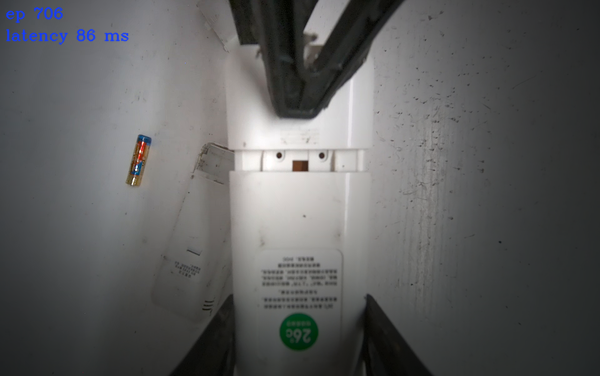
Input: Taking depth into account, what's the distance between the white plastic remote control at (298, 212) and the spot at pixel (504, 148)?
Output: 7.3 inches
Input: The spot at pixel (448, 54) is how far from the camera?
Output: 6.8 inches
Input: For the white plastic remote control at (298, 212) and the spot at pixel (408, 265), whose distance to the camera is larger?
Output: the spot at pixel (408, 265)
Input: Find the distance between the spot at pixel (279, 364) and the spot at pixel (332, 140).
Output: 3.2 inches
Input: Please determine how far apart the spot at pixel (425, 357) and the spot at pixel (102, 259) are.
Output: 11.1 inches
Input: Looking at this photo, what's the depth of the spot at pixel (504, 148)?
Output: 6.5 inches
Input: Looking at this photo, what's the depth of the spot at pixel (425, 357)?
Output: 6.3 inches
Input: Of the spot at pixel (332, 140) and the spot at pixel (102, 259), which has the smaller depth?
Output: the spot at pixel (332, 140)
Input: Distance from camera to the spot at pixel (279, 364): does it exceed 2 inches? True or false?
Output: true
